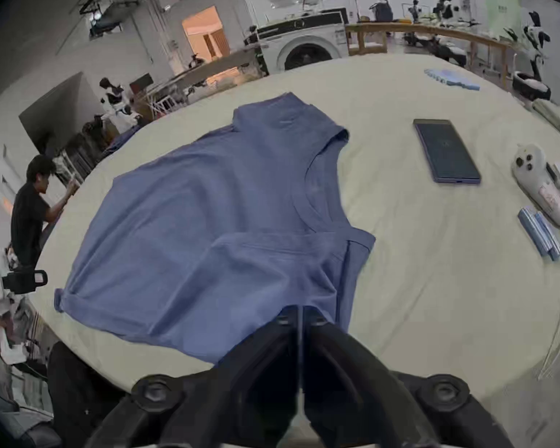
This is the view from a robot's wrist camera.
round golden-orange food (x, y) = can't see any round golden-orange food
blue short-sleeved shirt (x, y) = [196, 220]
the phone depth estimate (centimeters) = 23.1
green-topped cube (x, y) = not visible
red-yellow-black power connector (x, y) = not visible
